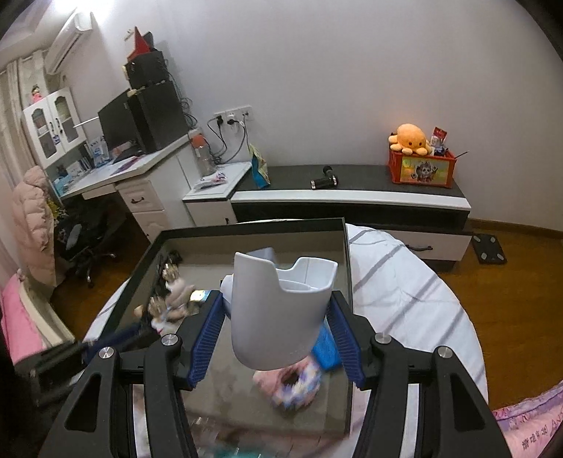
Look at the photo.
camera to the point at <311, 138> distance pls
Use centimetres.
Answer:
116.3
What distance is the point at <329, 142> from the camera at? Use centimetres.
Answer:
114.9
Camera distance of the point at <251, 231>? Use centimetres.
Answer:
30.1
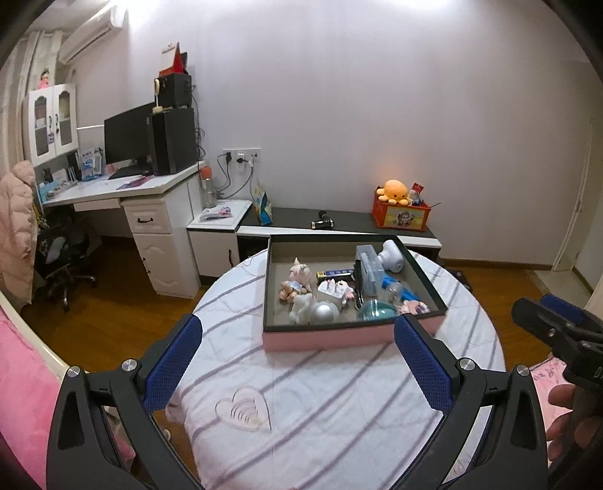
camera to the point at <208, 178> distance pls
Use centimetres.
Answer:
131.7
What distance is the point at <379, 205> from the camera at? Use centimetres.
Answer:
129.0
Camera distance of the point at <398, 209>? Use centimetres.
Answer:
122.7
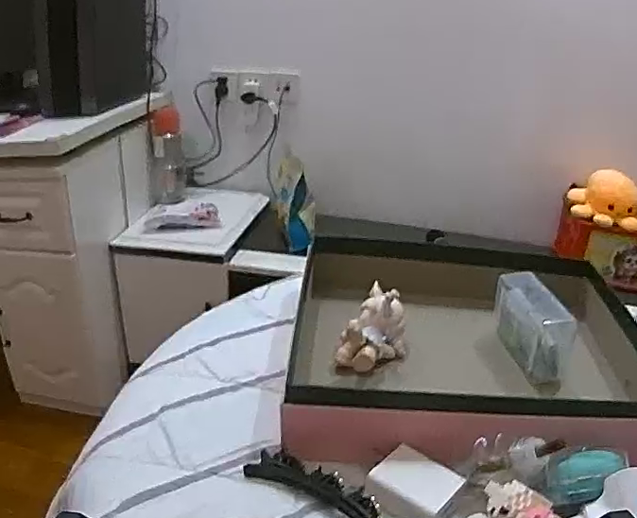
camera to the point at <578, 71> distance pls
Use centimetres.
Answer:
133.8
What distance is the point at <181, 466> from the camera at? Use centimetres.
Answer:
34.3
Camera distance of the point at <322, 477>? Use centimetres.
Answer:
32.8
